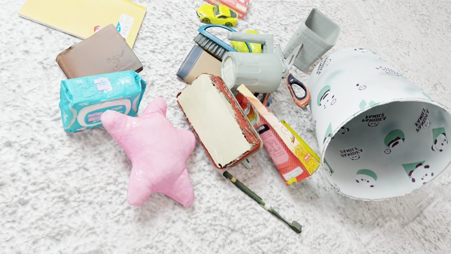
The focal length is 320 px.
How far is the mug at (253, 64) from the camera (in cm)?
66.5
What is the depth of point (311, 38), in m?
0.76
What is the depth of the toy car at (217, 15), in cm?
78.6
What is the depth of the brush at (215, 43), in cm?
71.4
